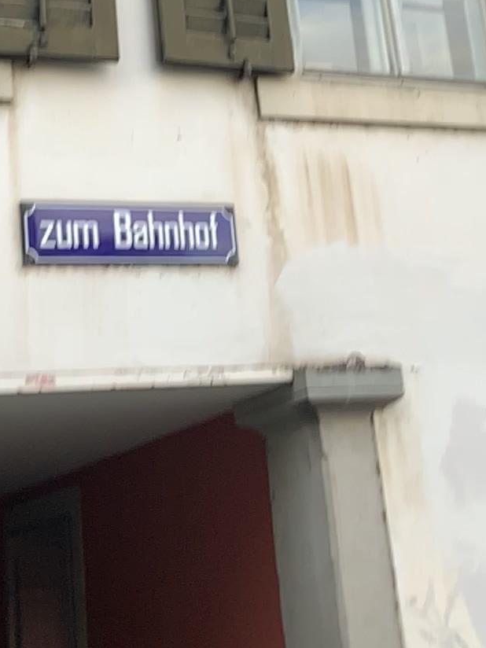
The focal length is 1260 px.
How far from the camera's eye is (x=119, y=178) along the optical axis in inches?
166

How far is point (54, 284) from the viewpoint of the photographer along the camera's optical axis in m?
4.04

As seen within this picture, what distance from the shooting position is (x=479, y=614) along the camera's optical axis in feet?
14.5

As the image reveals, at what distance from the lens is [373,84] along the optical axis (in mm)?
4764

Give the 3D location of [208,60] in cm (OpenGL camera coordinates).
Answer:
(-12, 93, -441)

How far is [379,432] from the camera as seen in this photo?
4.36 meters

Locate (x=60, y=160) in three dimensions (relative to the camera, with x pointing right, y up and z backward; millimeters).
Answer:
(-601, 537, -4130)

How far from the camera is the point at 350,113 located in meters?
4.66

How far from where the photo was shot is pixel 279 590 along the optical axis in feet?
15.3

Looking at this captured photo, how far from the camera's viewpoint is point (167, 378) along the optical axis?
4157 mm

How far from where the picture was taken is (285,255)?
14.5 ft
